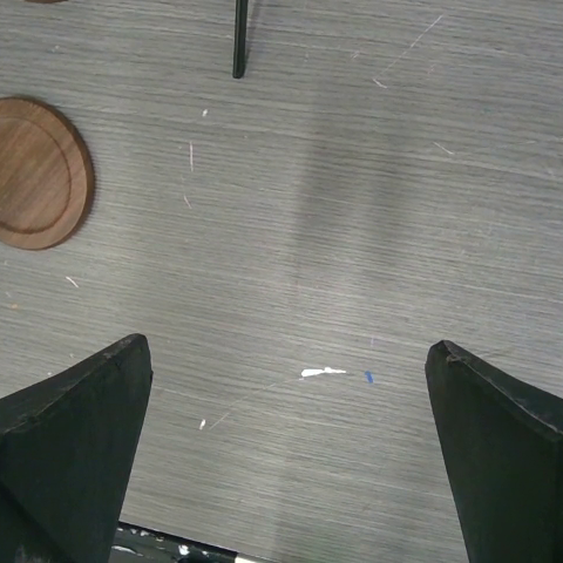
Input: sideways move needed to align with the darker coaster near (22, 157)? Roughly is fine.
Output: left by 6 in
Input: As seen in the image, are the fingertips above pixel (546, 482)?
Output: yes
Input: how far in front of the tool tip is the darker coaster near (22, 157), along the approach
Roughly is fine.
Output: around 7 in
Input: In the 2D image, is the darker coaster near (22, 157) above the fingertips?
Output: yes
